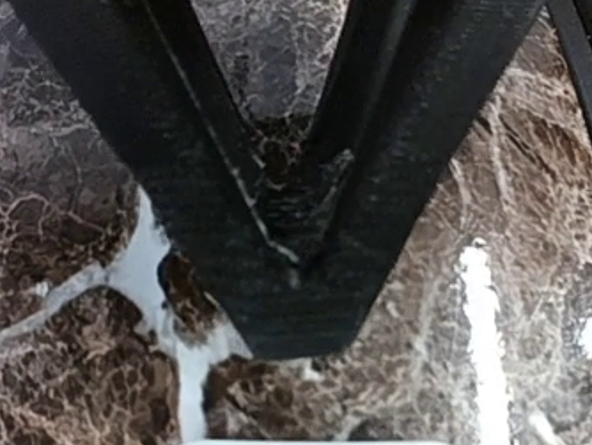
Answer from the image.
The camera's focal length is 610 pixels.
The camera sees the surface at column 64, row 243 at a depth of 13.5 cm.
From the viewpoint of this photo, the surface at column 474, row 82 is 6.7 cm away.
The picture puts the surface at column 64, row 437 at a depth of 11.5 cm.
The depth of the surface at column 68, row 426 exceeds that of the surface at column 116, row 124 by 4.9 cm.
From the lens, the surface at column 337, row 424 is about 11.6 cm away.
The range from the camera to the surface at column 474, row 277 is 12.9 cm.
